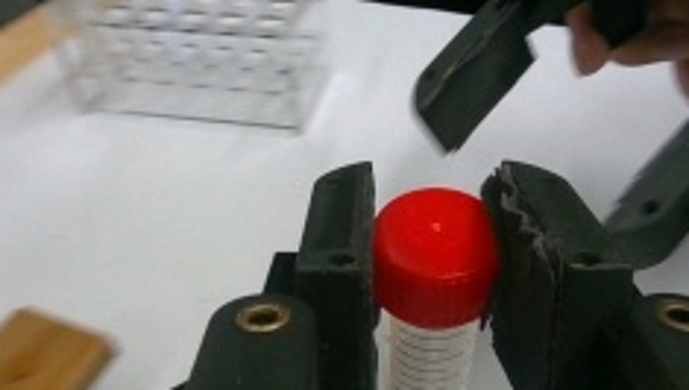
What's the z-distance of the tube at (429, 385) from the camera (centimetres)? 10.1 centimetres
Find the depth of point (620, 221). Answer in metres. 0.131 metres
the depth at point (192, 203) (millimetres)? 364 millimetres
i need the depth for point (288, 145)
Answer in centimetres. 40.1 centimetres
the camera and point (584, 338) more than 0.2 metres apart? nope
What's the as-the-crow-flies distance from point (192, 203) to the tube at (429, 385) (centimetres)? 28.2 centimetres
